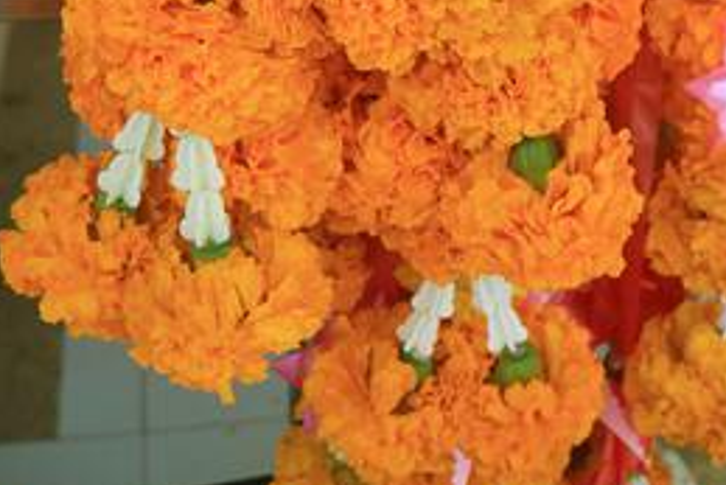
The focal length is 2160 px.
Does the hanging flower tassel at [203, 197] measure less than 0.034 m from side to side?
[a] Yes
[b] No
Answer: [a]
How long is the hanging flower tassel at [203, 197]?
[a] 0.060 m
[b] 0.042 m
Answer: [a]
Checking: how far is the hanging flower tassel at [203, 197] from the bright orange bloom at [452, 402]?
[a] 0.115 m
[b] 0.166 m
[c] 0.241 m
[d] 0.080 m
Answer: [b]
